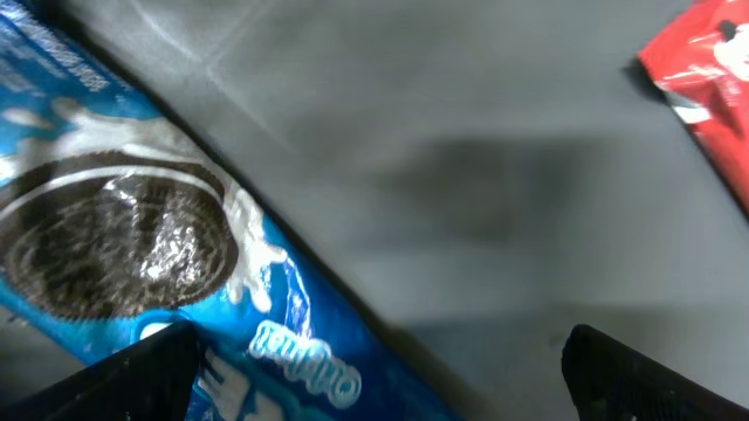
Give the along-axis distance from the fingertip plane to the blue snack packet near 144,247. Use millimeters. 10 mm
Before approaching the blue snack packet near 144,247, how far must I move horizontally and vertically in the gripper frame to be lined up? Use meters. 0.057 m left and 0.022 m up
